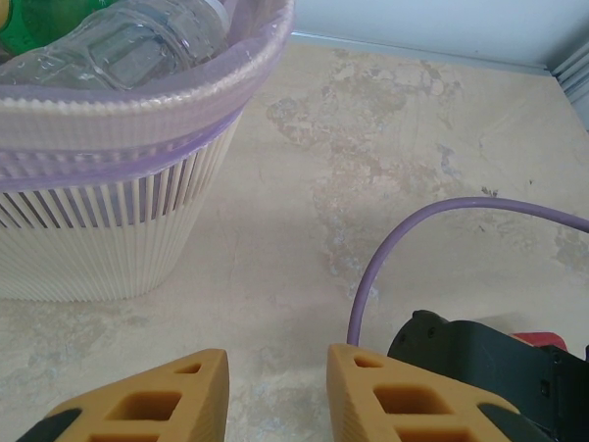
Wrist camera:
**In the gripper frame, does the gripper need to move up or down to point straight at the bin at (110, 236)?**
down

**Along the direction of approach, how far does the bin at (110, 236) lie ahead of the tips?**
11.3 cm

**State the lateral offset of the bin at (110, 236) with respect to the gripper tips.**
9.0 cm to the left

